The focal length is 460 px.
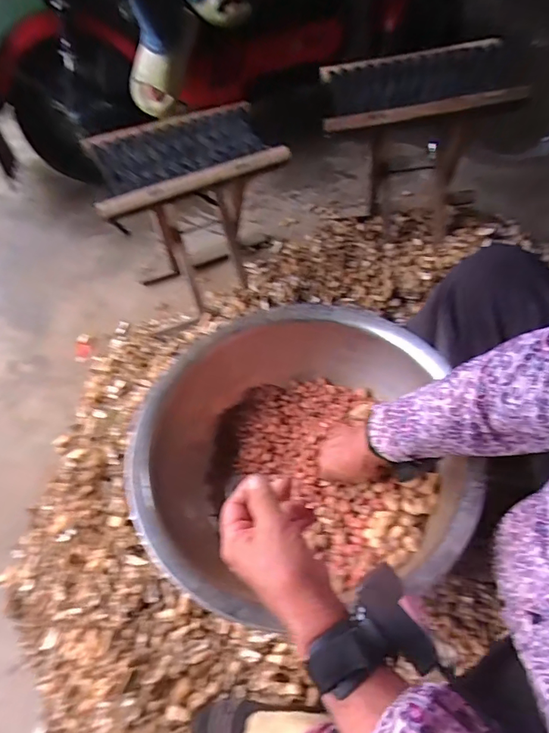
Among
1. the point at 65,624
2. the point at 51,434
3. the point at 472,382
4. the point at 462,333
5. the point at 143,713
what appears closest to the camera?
the point at 472,382

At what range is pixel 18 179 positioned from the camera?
1.191m

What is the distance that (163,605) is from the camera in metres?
0.701

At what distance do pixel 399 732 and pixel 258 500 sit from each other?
17.3 cm

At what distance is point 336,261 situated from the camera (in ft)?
3.005

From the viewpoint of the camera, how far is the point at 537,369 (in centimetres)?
35.1

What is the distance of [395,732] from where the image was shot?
0.917ft

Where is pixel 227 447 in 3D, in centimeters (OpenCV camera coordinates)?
(-7.9, 13.5, 78.0)

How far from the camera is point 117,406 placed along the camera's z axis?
0.837m

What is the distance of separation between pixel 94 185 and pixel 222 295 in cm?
47.0

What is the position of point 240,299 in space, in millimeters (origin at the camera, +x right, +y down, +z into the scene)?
(-66, -131, 911)

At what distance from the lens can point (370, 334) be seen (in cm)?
71.6

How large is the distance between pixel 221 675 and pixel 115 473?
1.155 feet

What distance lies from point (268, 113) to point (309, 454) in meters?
0.822

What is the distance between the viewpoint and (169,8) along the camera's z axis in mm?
985

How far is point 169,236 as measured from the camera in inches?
33.87

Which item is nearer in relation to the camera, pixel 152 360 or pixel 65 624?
pixel 65 624

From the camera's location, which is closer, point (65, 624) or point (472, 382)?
point (472, 382)

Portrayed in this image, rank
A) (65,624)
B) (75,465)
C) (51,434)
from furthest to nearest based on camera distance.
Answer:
(51,434) → (75,465) → (65,624)

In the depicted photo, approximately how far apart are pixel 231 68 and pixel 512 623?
1123 mm

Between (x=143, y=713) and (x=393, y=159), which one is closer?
(x=143, y=713)

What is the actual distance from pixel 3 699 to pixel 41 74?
3.875ft

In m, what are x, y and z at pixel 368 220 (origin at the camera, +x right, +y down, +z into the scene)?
(0.205, -0.318, 1.012)
